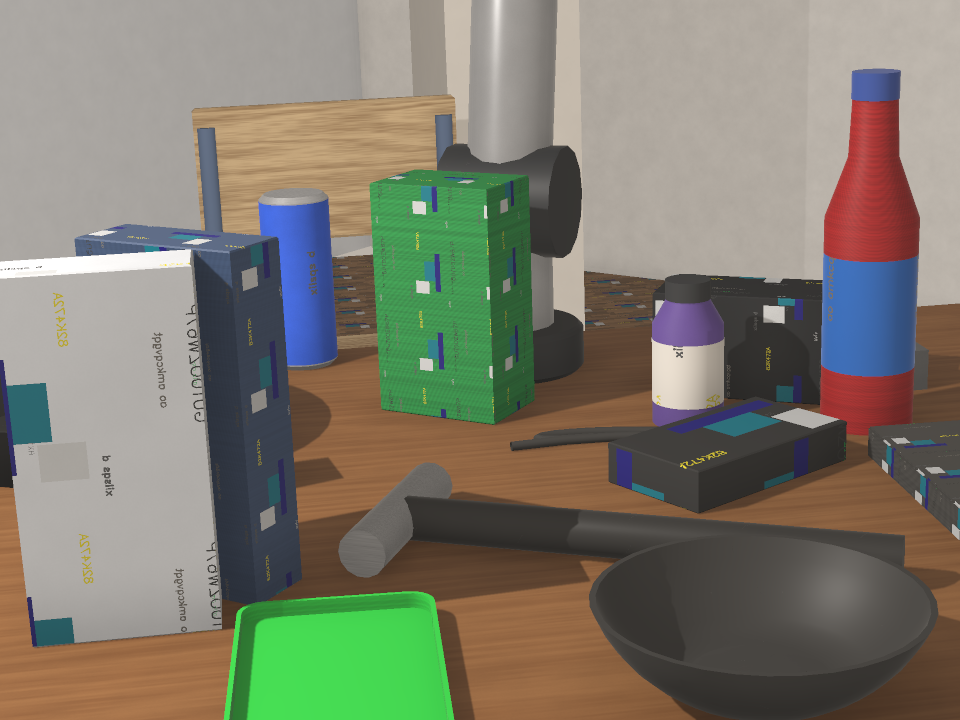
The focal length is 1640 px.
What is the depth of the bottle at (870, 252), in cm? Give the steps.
True size ≈ 23.4 cm
Edge pixels: (865, 435), (876, 69)
Apparent size = √((876 − 865)² + (435 − 69)²) = 366 px
Depth = focal length × true size / apparent size = 1640 × 23.4 / 366 = 104.9 cm
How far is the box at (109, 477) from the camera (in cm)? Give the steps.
True size ≈ 18.8 cm
Edge pixels: (91, 256), (123, 638)
Apparent size = √((123 − 91)² + (638 − 256)²) = 383 px
Depth = focal length × true size / apparent size = 1640 × 18.8 / 383 = 80.5 cm
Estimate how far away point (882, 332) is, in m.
1.04
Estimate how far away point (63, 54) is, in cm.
452.7
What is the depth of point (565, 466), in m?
1.02
